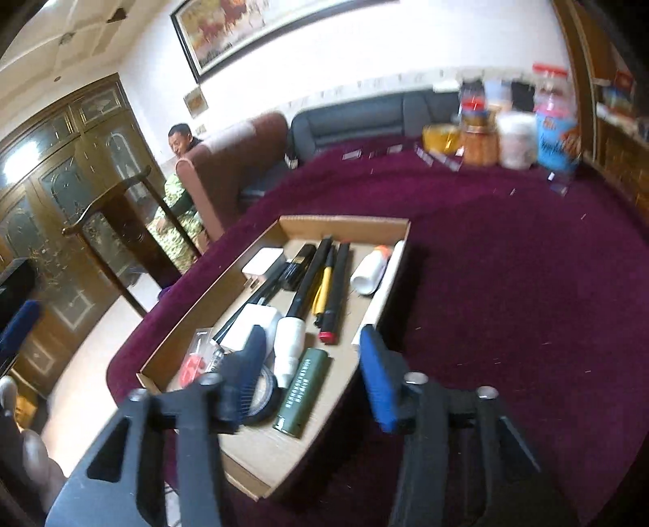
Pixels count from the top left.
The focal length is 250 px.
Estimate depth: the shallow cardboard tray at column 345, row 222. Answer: 31.4 cm
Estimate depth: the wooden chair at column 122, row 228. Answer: 71.4 cm
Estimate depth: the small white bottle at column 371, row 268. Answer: 24.6 cm
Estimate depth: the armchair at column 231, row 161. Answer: 137.5 cm
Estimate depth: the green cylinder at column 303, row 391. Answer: 17.9 cm
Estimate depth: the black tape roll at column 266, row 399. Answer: 18.0 cm
